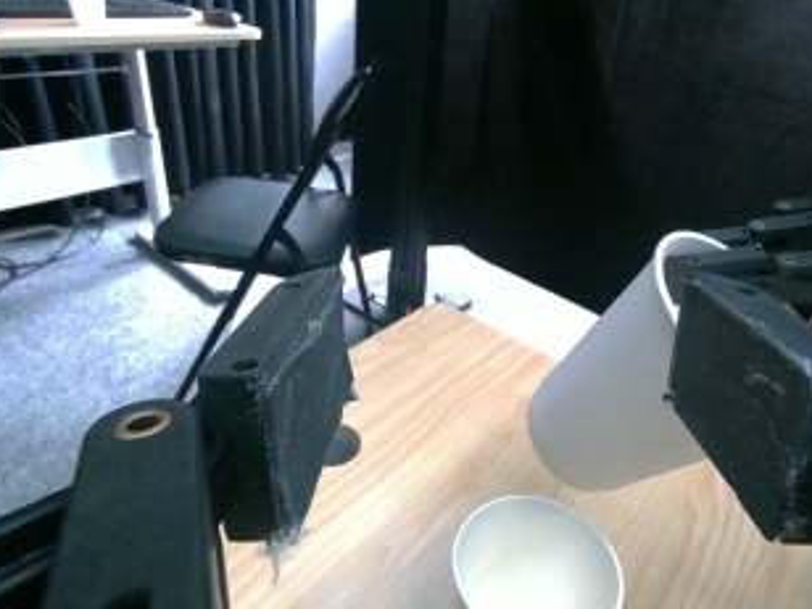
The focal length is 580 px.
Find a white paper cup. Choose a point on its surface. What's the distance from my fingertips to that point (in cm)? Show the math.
Where the fingertips would meet: pixel (507, 332), depth ≈ 11.4 cm
White paper cup: pixel (533, 560), depth ≈ 32.4 cm
Ahead = object depth − fingertip depth = 32.4 − 11.4 = 21.0 cm
Right of the fingertips ≈ 3.3 cm
Down from the fingertips ≈ 14.3 cm
Total distance = √(ahead² + right² + down²) = √(21.0² + 3.3² + 14.3²) = 25.6 cm
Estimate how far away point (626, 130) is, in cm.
127.2
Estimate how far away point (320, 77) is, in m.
2.45
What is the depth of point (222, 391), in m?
0.07
